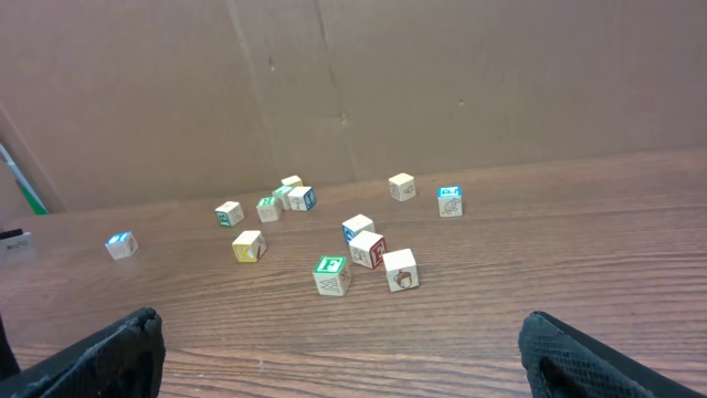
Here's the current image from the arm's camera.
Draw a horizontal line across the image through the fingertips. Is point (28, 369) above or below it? below
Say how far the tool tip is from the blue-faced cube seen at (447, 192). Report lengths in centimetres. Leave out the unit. 40.8
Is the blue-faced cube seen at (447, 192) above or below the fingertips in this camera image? above
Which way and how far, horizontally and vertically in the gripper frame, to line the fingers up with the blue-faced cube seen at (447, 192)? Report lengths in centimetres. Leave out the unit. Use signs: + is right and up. (12.8, -12.2)
